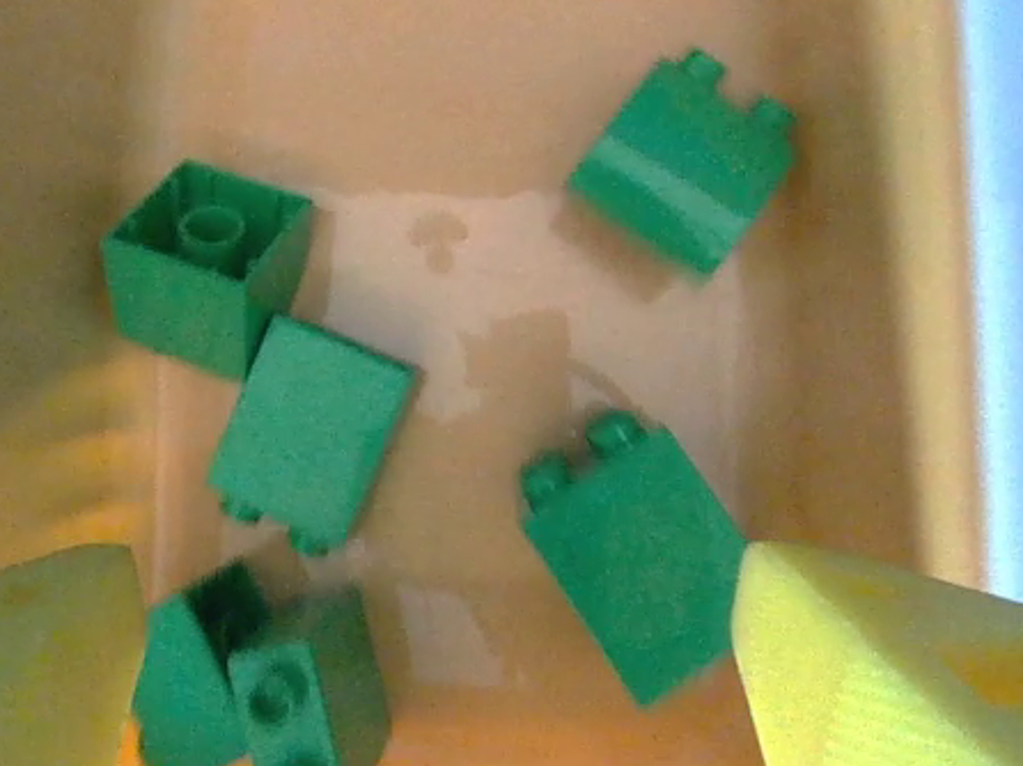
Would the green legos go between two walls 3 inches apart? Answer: Yes
